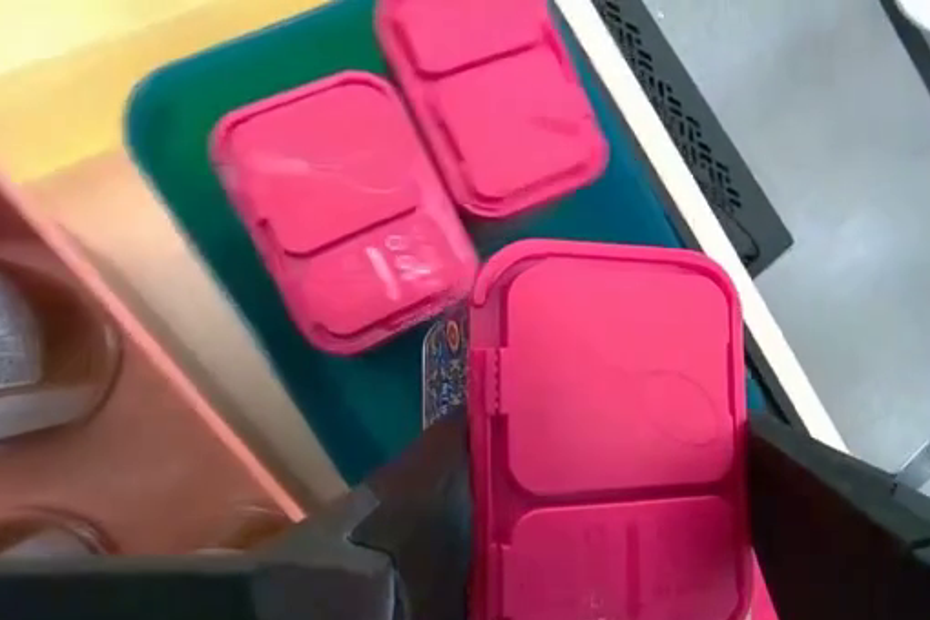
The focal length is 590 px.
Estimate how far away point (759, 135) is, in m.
1.293
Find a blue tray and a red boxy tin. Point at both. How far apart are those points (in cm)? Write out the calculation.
Blue tray: pixel (201, 92), depth ≈ 16.1 cm
Red boxy tin: pixel (613, 365), depth ≈ 9.1 cm
Gap in the image plane ≈ 12.8 cm
Depth gap = 16.1 - 9.1 = 7.0 cm
Straight-line distance = √(gap in the image plane² + depth gap²) = √(12.8² + 7.0²) = 14.6 cm
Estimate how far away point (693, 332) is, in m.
0.096
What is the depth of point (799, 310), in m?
1.293
